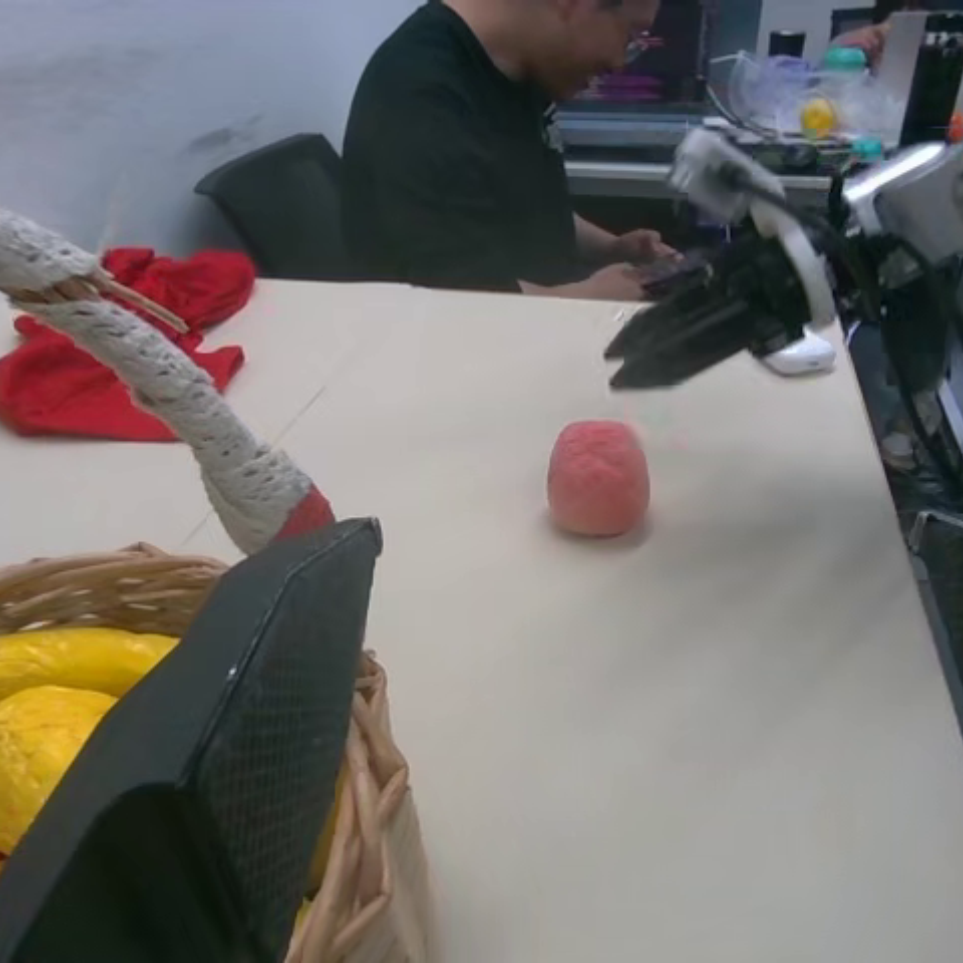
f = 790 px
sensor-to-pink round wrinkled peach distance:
16.4 in
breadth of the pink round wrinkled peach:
2.1 in
